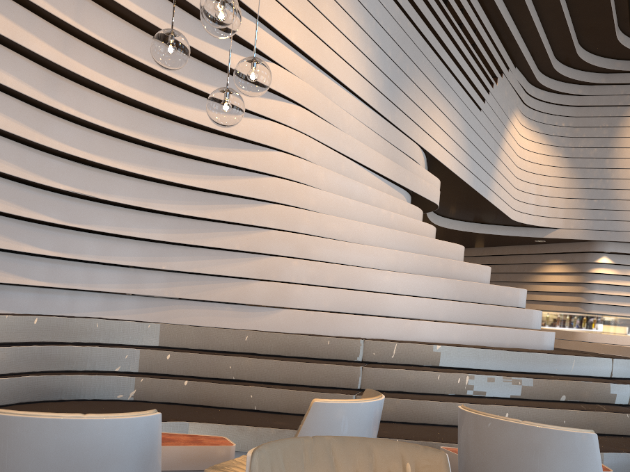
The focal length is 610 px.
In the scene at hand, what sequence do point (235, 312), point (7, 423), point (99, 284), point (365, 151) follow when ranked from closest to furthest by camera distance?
point (7, 423) < point (99, 284) < point (235, 312) < point (365, 151)

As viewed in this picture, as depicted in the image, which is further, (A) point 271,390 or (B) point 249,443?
(A) point 271,390

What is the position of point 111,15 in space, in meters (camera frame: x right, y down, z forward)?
(-1.04, -1.12, 3.27)

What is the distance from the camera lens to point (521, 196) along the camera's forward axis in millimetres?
10847

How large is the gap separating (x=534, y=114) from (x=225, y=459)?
9.75 meters

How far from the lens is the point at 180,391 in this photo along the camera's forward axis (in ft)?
12.9

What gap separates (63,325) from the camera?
3741 mm

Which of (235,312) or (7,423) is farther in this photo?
(235,312)

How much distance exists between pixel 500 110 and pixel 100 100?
24.0 feet

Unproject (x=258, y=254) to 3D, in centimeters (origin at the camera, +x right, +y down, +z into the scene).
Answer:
(-40, 13, 441)

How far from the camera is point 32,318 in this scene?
3571 mm

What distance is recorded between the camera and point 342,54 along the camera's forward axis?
5.01 metres

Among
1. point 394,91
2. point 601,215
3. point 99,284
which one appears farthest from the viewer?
point 601,215

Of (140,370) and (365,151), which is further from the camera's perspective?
(365,151)

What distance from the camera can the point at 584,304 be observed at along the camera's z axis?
37.7ft

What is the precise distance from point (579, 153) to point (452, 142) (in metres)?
4.73

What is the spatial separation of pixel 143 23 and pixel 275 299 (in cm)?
190

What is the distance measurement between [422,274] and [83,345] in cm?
271

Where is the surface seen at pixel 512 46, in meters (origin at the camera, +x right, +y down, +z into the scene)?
(2.92, -2.78, 9.64)

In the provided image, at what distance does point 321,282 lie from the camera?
14.6 ft

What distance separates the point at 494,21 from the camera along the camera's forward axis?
8910mm

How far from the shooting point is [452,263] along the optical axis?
531 cm

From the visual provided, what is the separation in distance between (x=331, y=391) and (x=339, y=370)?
0.54ft
